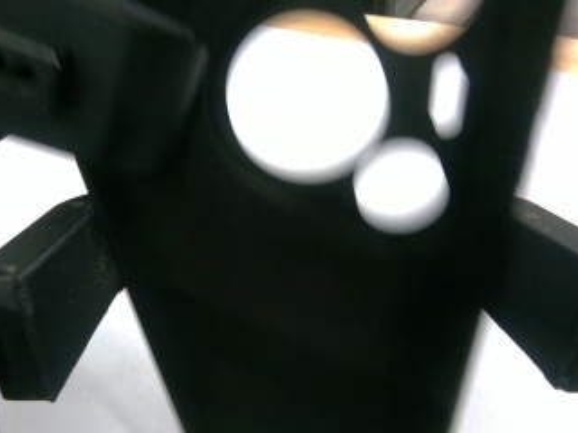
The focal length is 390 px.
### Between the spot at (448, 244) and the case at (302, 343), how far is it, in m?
~0.037 m

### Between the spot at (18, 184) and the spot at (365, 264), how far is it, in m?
~0.344 m

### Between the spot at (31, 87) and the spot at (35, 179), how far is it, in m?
~0.326 m

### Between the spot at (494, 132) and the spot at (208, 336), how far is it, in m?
~0.068 m

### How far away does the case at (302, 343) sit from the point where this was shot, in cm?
~8.6 cm

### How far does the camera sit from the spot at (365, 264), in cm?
~8.0 cm

